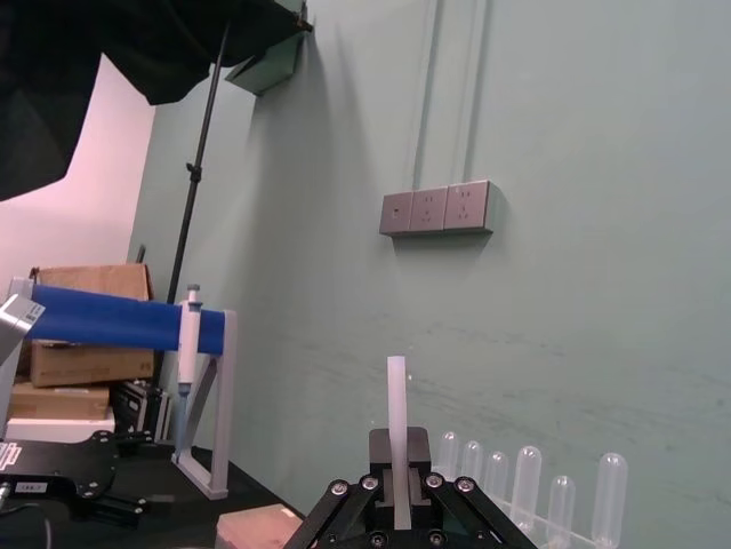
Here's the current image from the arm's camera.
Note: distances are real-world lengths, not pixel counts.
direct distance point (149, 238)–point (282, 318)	1.40 m
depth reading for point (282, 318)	1.26 m
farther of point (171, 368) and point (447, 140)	point (171, 368)
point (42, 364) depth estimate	1.64 m
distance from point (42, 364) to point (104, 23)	1.20 m
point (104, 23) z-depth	1.15 m
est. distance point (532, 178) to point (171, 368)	1.43 m
